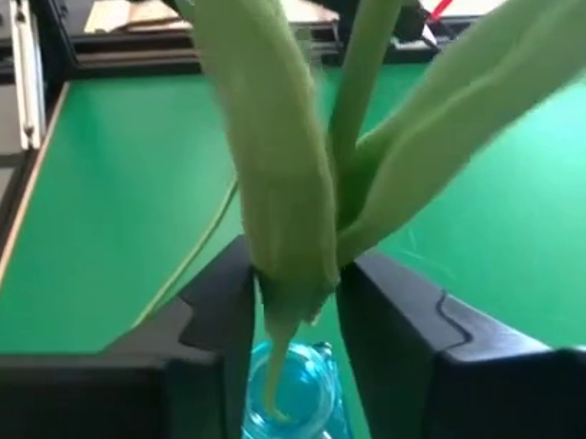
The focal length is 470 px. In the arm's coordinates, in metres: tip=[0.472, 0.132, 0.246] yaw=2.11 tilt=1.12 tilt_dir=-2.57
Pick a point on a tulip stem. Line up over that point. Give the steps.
Tulip stem: at (370, 42)
Where the gripper would land: (307, 258)
Offset right in the image ≈ 0.010 m
Offset up in the image ≈ 0.007 m
Image right, in the arm's axes = (cos(yaw), sin(yaw)) = (cos(2.11), sin(2.11)) = (-0.513, 0.858)
Image up, in the arm's axes = (-sin(yaw), cos(yaw)) = (-0.858, -0.513)
Move = offset right × image right + offset up × image up = 0.010 × (-0.513, 0.858) + 0.007 × (-0.858, -0.513) = (-0.011, 0.005) m
New position = tip + move = (0.472, 0.132) + (-0.011, 0.005) = (0.461, 0.137) m
Distance to move = √((-0.011)² + 0.005²) = 0.012 m
Lined up before moving (within 0.02 m)? 0.012 < 0.02, so yes
